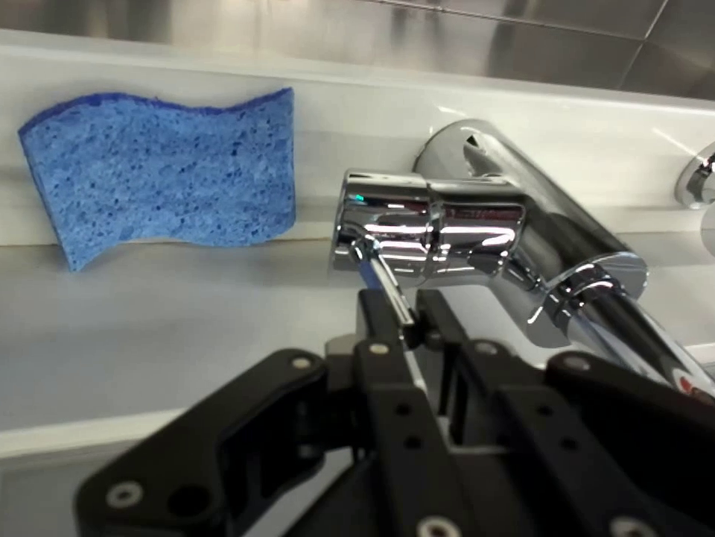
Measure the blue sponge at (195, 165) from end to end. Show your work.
True size ≈ 10.4 cm
Opposite edges: (37, 189), (294, 151)
Size in pixels = √((294 − 37)² + (189 − 151)²) = 260 px
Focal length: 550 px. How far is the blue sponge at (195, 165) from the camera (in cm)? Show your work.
Depth = focal length × true size / size in pixels = 550 × 10.4 / 260 = 22.0 cm
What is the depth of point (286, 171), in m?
0.243
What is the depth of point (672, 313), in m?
0.319
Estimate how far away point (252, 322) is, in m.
0.244
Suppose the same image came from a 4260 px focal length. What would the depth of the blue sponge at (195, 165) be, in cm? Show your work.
Depth = focal length × true size / size in pixels = 4260 × 10.4 / 260 = 170.4 cm
